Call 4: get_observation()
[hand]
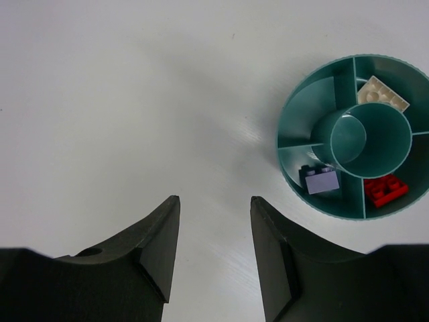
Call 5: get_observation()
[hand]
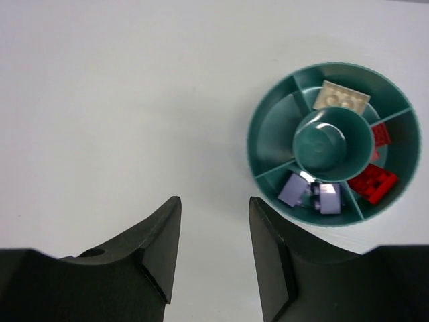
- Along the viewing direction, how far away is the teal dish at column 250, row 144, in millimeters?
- Looks like 273mm.
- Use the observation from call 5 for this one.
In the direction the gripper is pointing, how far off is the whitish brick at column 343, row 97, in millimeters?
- The whitish brick at column 343, row 97 is 152mm ahead.
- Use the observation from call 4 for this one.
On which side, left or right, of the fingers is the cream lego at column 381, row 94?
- I'd say right.
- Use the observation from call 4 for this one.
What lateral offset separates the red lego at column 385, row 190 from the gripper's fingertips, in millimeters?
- It's 161mm to the right.
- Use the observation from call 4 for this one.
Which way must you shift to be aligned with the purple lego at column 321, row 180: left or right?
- Right, as far as I can tell.
